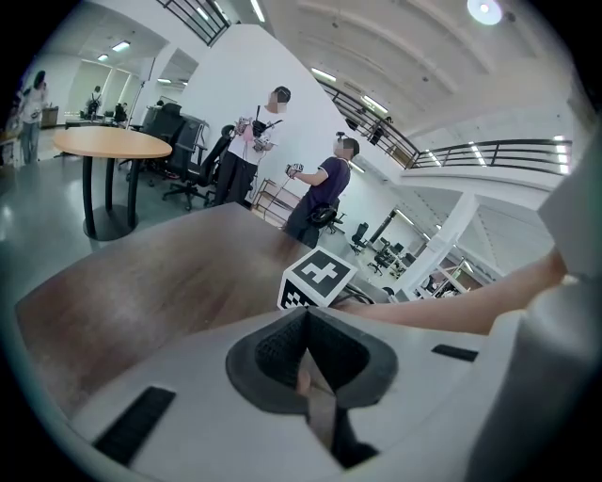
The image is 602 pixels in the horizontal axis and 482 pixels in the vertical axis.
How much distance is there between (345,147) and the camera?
1.22 meters

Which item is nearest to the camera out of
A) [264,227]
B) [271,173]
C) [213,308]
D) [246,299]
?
[213,308]

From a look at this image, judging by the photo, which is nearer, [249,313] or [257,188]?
[249,313]

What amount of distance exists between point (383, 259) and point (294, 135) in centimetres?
496.8

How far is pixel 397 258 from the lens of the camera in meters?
5.41

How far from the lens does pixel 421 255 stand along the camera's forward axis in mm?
1886

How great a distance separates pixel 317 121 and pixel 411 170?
2.73 meters

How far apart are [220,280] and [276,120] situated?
1620mm

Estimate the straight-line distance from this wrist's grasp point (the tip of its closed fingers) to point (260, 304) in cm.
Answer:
22.9

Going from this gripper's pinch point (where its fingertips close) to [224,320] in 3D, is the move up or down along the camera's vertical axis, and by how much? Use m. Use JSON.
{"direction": "down", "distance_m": 0.093}

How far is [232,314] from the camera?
235mm

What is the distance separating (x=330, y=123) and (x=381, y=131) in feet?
8.23

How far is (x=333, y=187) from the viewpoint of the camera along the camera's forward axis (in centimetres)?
123.3

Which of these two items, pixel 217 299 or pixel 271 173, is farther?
pixel 271 173

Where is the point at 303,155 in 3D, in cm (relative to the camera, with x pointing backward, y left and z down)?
(-222.6, 0.6, -143.0)

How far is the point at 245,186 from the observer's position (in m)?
1.50

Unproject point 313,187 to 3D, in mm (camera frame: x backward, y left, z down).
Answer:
(-1306, -95, -492)

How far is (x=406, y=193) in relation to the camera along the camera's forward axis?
13.086ft

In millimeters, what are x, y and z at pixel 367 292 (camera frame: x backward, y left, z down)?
(-640, -311, 259)

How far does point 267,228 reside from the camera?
0.61 metres

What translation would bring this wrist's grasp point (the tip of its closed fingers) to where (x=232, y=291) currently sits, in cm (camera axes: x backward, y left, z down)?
(-16.8, 16.1, 5.9)

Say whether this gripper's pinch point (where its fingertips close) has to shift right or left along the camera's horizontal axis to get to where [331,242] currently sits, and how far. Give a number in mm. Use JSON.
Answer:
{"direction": "right", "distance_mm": 802}

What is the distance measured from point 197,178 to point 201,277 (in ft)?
5.82

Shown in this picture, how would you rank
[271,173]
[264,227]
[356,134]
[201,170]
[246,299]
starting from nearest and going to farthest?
1. [246,299]
2. [264,227]
3. [201,170]
4. [271,173]
5. [356,134]

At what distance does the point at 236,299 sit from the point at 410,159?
518.3cm

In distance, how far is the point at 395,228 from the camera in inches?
229.09

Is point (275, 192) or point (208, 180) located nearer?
point (208, 180)
